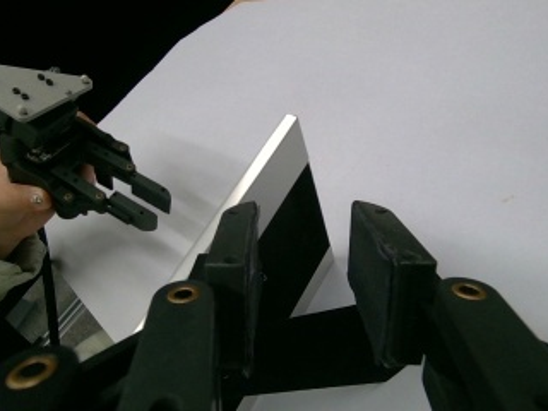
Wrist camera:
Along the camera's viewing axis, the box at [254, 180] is 145 mm out.
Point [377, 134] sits 340 mm from the camera.
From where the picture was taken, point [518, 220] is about 245 mm away.
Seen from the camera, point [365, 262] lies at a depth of 89 mm.
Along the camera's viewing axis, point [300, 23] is 518 mm out.
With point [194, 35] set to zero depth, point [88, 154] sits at -322 mm.
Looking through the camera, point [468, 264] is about 243 mm away.
